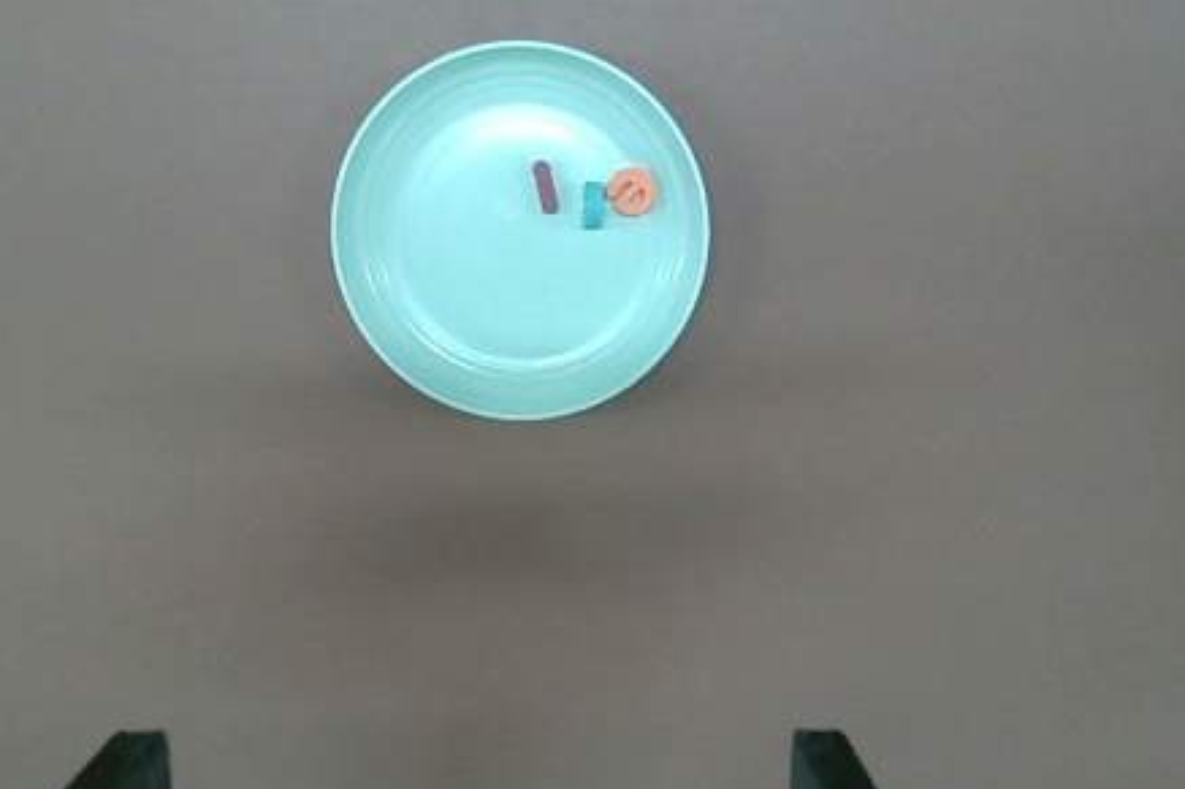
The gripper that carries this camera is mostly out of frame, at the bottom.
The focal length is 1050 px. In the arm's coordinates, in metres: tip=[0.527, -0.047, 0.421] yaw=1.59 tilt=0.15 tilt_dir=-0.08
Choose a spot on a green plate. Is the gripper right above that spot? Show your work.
Green plate: at (516, 310)
Going straight down, the gripper lands at: (542, 288)
Offset right in the image: about -0.014 m
Offset up in the image: about -0.013 m
Image right, in the arm's axes = (cos(yaw), sin(yaw)) = (cos(1.59), sin(1.59)) = (-0.019, 1.000)
Image up, in the arm's axes = (-sin(yaw), cos(yaw)) = (-1.000, -0.019)
Move = offset right * image right + offset up * image up = -0.014 * (-0.019, 1.000) + (-0.013) * (-1.000, -0.019) = (0.013, -0.014) m
Goal = tip + move = (0.527, -0.047) + (0.013, -0.014) = (0.540, -0.061) m
Length of the move = sqrt(0.013^2 + (-0.014)^2) = 0.019 m
Lined up (within 0.02 m)? 0.019 < 0.02, so yes
